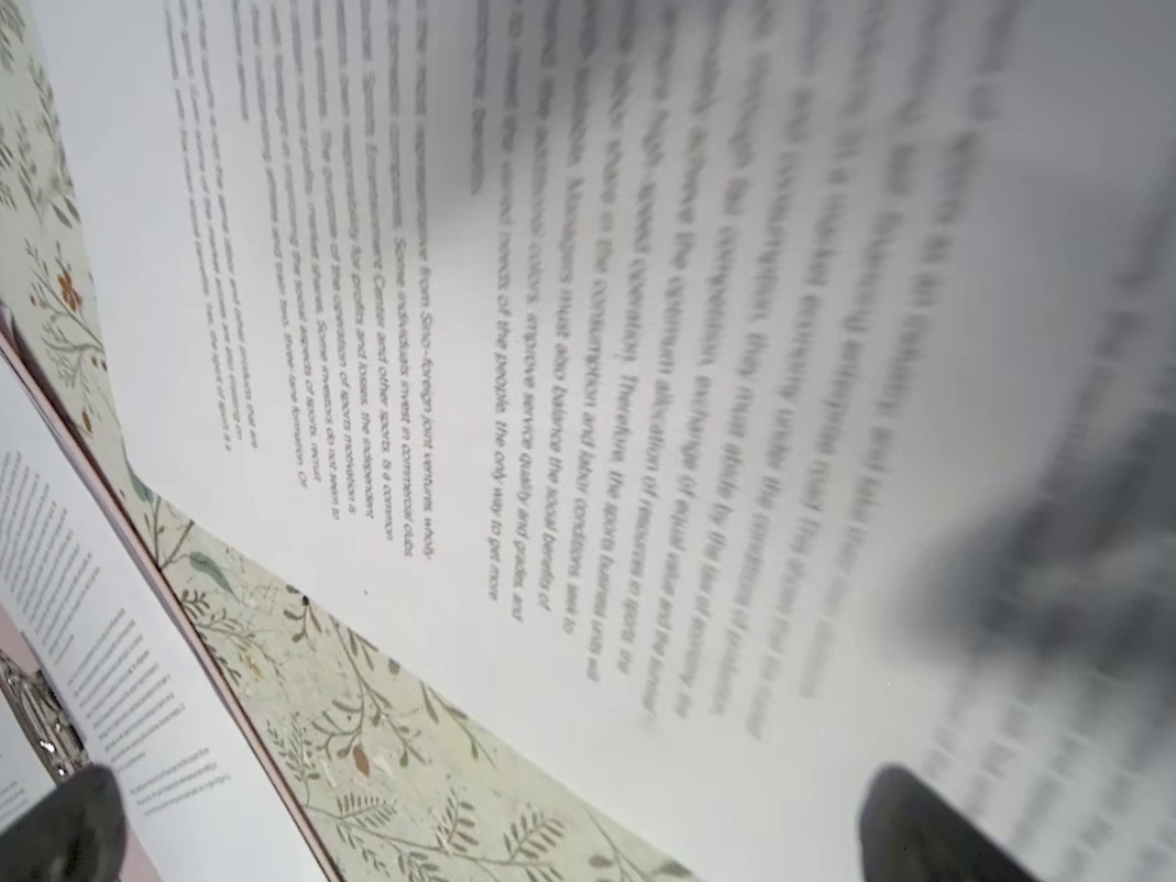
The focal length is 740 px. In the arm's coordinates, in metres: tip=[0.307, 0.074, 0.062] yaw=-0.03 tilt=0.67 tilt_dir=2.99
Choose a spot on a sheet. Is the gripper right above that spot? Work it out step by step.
Sheet: pixel (858, 200)
Where the gripper would land: (670, 593)
Error right in the picture ≈ 0.021 m
Error up in the picture ≈ 0.067 m
Picture right, in the arm's axes = (cos(yaw), sin(yaw)) = (cos(-0.03), sin(-0.03)) = (1.000, -0.030)
Picture up, in the arm's axes = (-sin(yaw), cos(yaw)) = (0.030, 1.000)
Move = error right * picture right + error up * picture up = 0.021 * (1.000, -0.030) + 0.067 * (0.030, 1.000) = (0.023, 0.066) m
New position = tip + move = (0.307, 0.074) + (0.023, 0.066) = (0.330, 0.140) m
Distance to move = sqrt(0.023^2 + 0.066^2) = 0.070 m
Lined up (within 0.02 m)? 0.070 >= 0.02, so no
